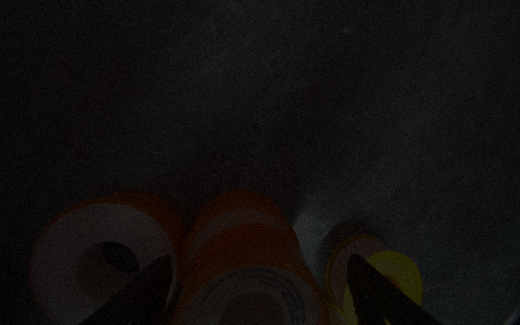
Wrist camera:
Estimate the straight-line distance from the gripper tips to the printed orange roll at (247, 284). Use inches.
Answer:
The gap from the gripper tips to the printed orange roll at (247, 284) is around 0.9 in.
